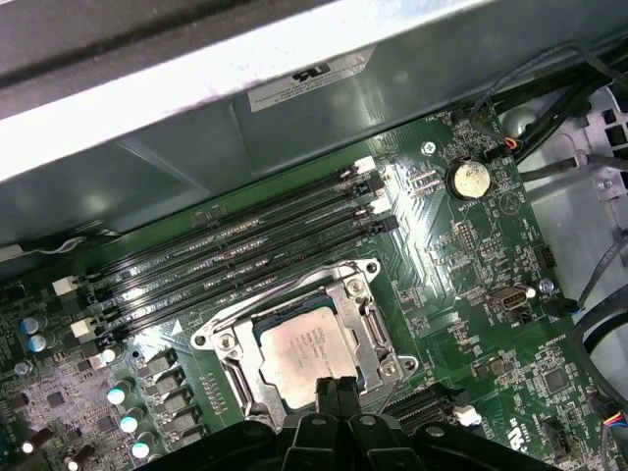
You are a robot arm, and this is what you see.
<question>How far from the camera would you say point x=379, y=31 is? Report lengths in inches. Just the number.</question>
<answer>2.0</answer>
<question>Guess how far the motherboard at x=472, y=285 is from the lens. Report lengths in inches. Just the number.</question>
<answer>8.3</answer>
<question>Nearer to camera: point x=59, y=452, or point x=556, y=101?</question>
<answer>point x=59, y=452</answer>
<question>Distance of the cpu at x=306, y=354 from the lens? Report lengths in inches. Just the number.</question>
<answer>7.6</answer>
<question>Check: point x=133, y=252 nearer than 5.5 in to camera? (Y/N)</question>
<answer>N</answer>
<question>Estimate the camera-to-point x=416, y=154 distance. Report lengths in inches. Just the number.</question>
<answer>8.1</answer>
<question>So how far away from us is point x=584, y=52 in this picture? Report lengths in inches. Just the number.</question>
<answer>7.0</answer>
